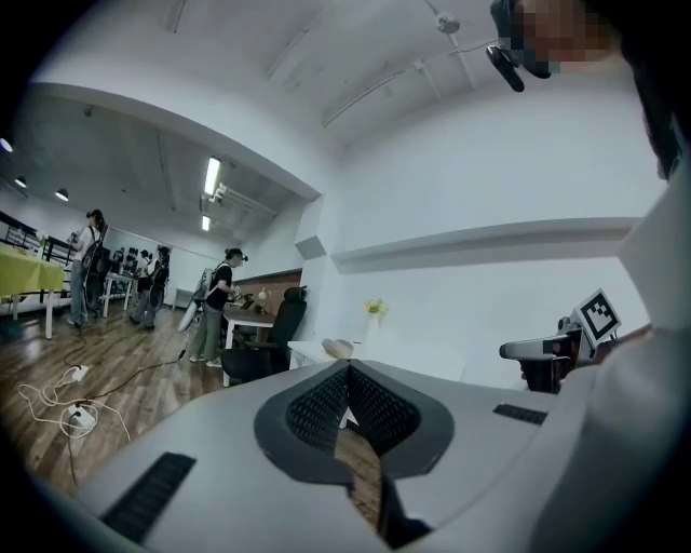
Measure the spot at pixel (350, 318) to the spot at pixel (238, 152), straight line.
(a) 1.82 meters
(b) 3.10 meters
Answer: a
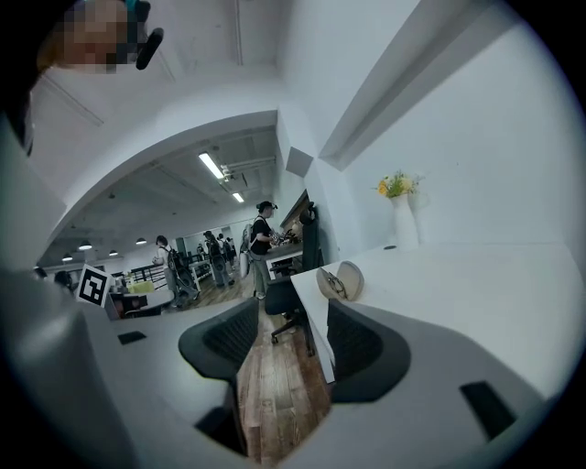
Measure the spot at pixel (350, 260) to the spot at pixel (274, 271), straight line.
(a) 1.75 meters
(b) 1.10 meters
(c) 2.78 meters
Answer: b
